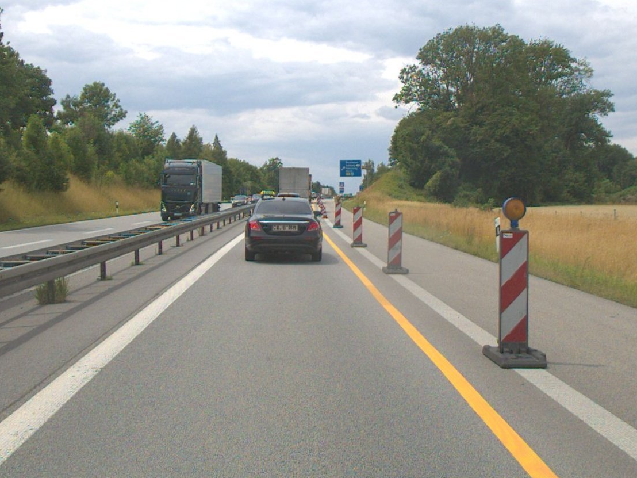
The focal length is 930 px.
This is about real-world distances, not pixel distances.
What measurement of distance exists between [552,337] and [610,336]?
64 centimetres

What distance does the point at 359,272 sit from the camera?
1901cm

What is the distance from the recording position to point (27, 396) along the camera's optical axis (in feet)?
23.4

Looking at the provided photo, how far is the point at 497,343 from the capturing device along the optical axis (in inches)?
376

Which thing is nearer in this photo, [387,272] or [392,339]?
[392,339]

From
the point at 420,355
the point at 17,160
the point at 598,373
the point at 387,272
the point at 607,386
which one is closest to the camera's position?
the point at 607,386

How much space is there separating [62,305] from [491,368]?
757 cm

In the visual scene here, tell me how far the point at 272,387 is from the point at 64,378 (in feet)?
5.80

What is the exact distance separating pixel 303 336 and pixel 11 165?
49.0 metres

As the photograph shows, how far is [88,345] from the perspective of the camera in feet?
31.4

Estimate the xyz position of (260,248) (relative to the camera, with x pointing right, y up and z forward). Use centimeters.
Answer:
(-127, -20, 2043)

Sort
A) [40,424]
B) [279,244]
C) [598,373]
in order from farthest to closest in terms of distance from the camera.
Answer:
[279,244] > [598,373] > [40,424]

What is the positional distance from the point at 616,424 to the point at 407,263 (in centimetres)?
1491

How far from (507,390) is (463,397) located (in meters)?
0.53

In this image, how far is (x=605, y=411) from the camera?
6803mm

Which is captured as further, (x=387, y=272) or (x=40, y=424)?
(x=387, y=272)

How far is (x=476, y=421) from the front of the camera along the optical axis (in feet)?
21.2

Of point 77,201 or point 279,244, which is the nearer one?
point 279,244

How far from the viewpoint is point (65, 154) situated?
72.4m

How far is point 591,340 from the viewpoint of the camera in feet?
33.2

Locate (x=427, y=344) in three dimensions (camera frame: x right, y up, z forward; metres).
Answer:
(1.14, -1.05, 9.83)

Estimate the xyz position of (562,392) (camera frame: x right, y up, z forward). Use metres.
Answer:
(1.95, -1.16, 7.52)

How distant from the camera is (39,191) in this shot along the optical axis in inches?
2703
